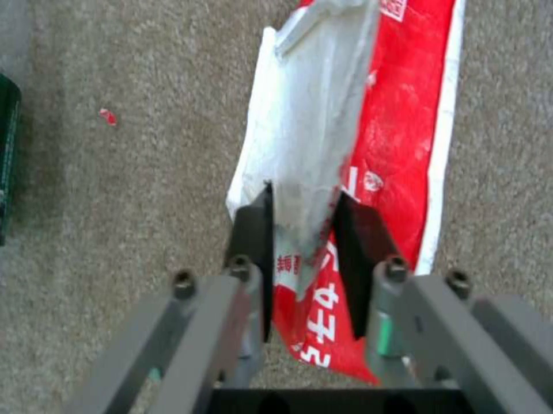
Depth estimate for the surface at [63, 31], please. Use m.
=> It's roughly 0.138 m from the lens.
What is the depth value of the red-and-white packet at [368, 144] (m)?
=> Looks like 0.136 m.
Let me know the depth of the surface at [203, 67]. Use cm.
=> Estimated at 14.1 cm.
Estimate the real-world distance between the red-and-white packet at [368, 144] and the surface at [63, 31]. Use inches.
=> That's roughly 6.2 in.
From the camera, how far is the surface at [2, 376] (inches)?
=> Close to 5.5 in.
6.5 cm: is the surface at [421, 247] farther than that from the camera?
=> yep
